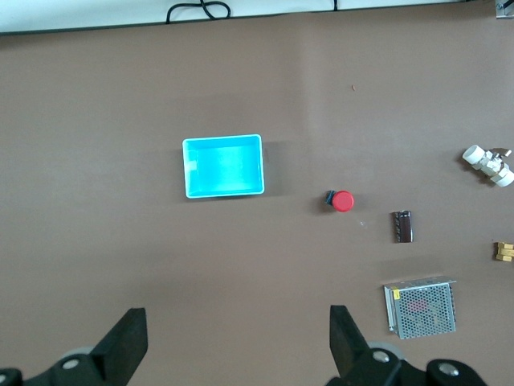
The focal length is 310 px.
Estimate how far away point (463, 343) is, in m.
0.634
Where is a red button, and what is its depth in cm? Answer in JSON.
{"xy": [343, 199], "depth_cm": 55.8}
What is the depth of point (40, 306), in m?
0.652
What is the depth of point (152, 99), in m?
0.637
